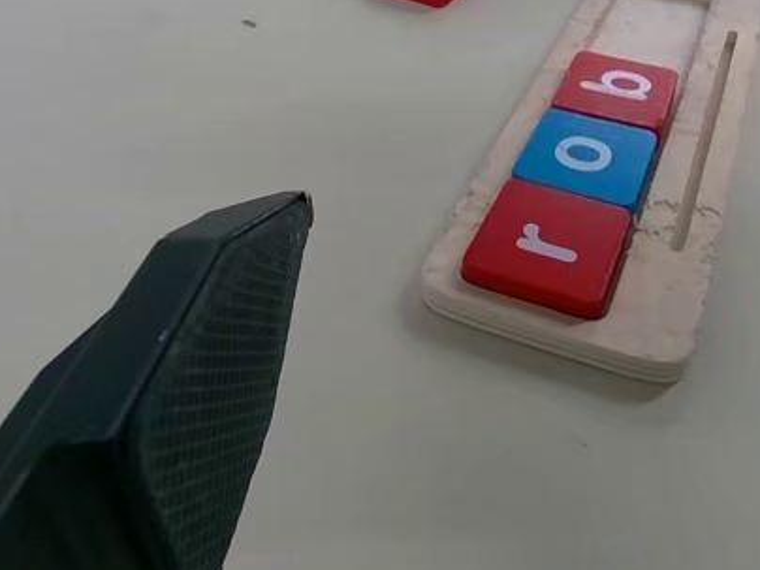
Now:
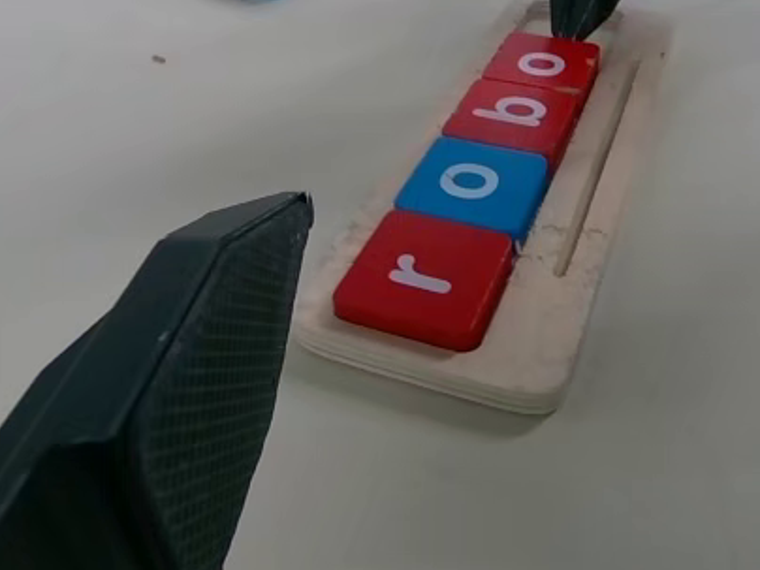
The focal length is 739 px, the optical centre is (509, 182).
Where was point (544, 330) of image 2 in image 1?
[668, 302]
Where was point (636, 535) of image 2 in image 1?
out of view
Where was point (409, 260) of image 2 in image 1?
[533, 229]
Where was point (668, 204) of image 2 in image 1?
out of view
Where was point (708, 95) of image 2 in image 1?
out of view
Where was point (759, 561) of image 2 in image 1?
out of view
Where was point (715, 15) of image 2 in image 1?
out of view
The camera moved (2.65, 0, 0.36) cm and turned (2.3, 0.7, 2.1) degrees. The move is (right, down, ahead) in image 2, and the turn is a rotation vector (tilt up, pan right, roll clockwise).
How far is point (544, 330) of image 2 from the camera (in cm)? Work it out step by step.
Same point in image 1: (668, 302)
Lens distortion: small
Without the rotation = (668, 302) rotated by (-2.3, -0.7, -2.1) degrees = (665, 327)
Disparity in x = 665 - 544 = 121 px
Pixels from centre = 665 - 509 = 156 px
Depth = (focal length · move right - pixels from centre · move ahead) / disparity = (739 · 2.65 - 156 · 0.36) / 121 = (1958.35 - 56.16) / 121 = 1902.19 / 121 = 15.7 cm
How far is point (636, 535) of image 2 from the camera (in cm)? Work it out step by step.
Same point in image 1: out of view, so can't triangulate
Estimated depth ≈ 13.4 cm
